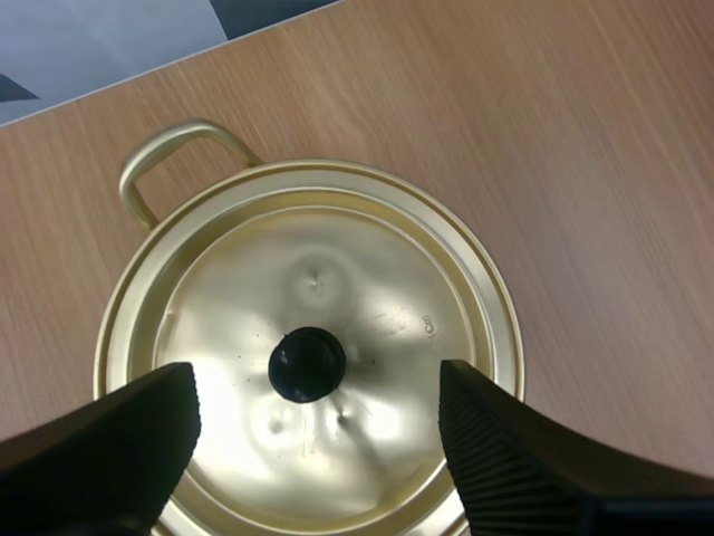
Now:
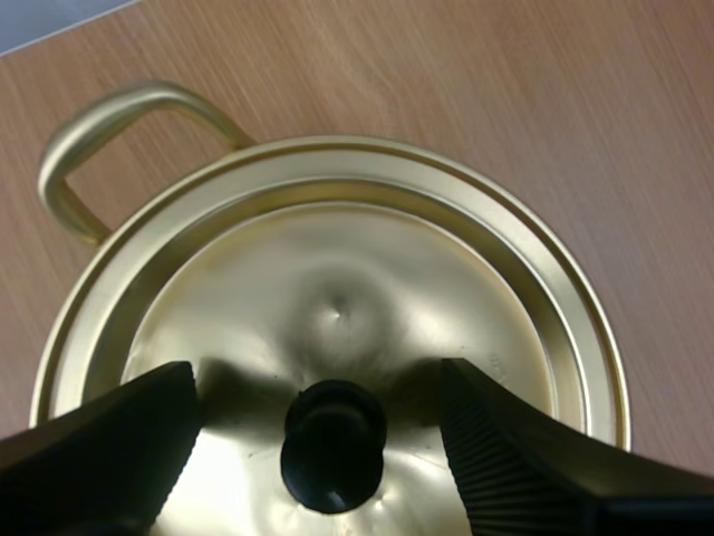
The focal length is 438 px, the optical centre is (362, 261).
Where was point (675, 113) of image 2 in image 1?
[592, 150]
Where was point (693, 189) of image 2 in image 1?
[607, 209]
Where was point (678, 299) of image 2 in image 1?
[597, 296]
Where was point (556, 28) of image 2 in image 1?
[497, 85]
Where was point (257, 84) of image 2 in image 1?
[266, 123]
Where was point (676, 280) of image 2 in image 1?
[595, 281]
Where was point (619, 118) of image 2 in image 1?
[548, 154]
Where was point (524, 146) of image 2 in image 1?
[474, 174]
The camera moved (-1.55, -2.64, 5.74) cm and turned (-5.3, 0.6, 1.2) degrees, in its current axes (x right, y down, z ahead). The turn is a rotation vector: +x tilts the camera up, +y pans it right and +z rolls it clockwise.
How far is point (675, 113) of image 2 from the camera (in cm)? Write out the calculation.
Same point in image 1: (592, 150)
Lens distortion: small
Corrected for the turn = (592, 150) rotated by (5.3, -0.6, -1.2) degrees = (590, 102)
Disparity in x = 590 - 675 = -85 px
Pixels from centre = 590 - 362 = 228 px
Depth = (focal length · move right - pixels from centre · move ahead) / disparity = (438 · (-1.55) - 228 · 5.74) / (-85) = (-678.9 - 1308.72) / (-85) = -1987.62 / (-85) = 23.4 cm
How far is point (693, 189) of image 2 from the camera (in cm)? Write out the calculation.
Same point in image 1: (607, 209)
Lens distortion: small
Corrected for the turn = (607, 209) rotated by (5.3, -0.6, -1.2) degrees = (603, 163)
Disparity in x = 603 - 693 = -90 px
Pixels from centre = 603 - 362 = 241 px
Depth = (focal length · move right - pixels from centre · move ahead) / disparity = (438 · (-1.55) - 241 · 5.74) / (-90) = (-678.9 - 1383.34) / (-90) = -2062.24 / (-90) = 22.9 cm
